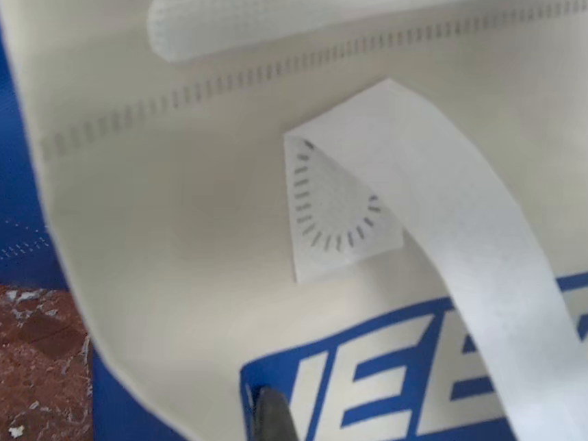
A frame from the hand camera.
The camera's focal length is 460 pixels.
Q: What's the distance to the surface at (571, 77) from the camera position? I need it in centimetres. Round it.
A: 9
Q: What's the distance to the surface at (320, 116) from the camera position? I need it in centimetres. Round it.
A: 8
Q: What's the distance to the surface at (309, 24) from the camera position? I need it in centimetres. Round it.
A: 7
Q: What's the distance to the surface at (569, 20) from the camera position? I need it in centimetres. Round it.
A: 9
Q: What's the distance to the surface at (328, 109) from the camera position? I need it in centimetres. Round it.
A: 8
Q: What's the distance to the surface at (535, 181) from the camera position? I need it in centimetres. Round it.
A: 10
